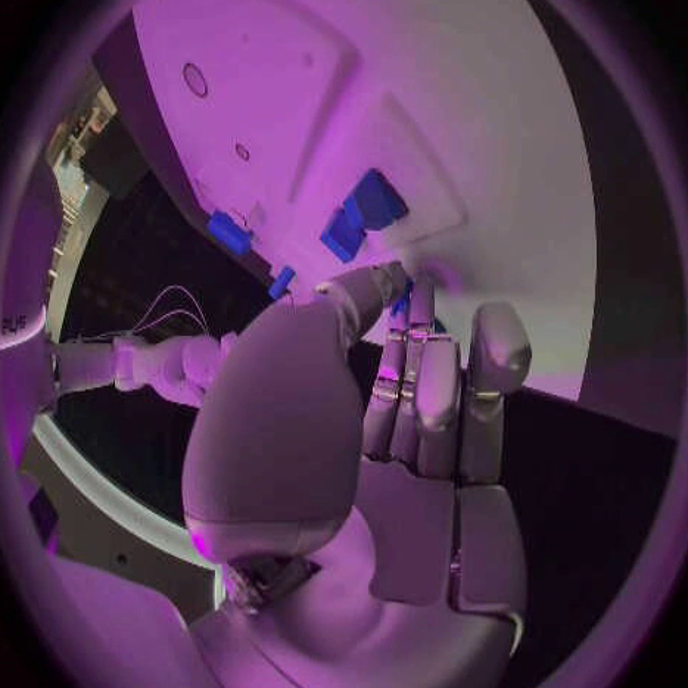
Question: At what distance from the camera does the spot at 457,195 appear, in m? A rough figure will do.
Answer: 0.06 m

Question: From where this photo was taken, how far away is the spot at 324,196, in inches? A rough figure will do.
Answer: 4 in

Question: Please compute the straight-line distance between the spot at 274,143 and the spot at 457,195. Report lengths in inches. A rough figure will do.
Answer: 4 in

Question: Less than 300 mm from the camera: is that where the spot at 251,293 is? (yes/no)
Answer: No

